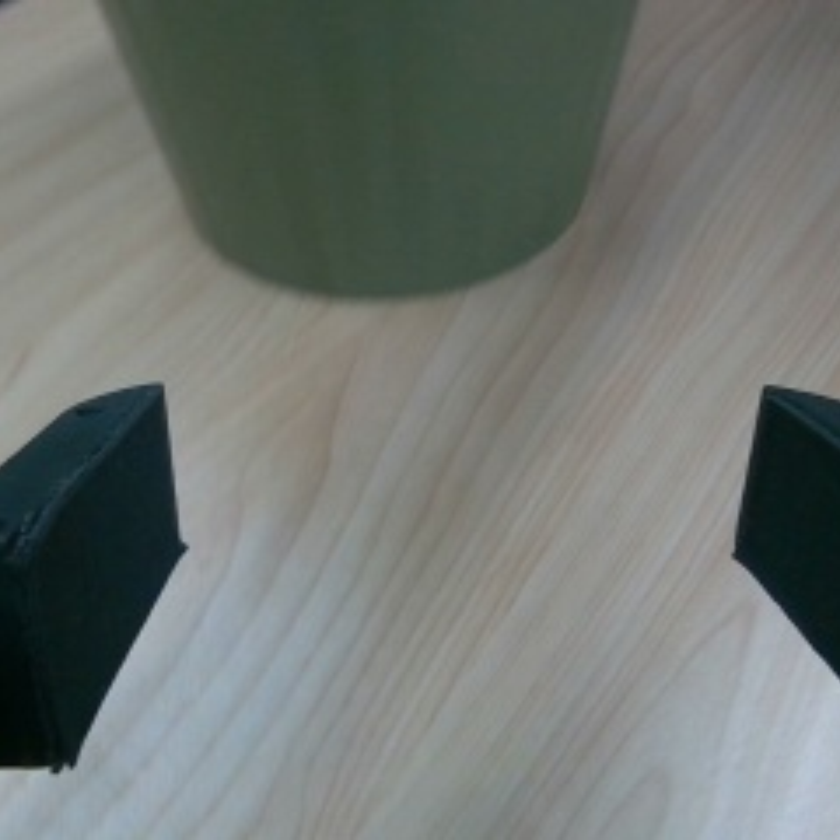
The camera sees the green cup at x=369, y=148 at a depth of 8.5 inches.
